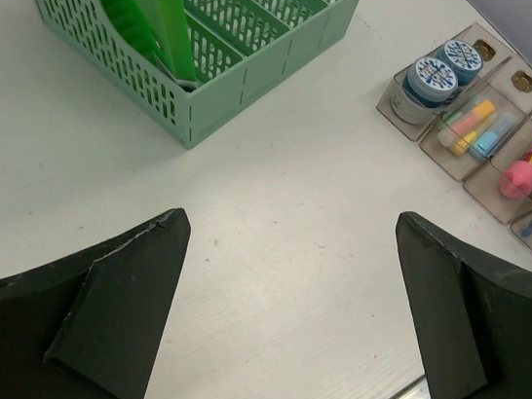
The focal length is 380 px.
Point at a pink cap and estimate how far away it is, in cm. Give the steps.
Position in the image: (520, 179)
Opposite edges: (507, 169), (531, 192)
Size in pixels = √((531 − 507)² + (192 − 169)²) = 33 px
Actual size ≈ 4.0 cm
Distance = focal length × actual size ÷ size in pixels = 380 × 4.0 ÷ 33 = 46.1 cm
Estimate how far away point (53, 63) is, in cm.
44.3
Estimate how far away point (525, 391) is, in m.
0.067
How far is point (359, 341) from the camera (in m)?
0.370
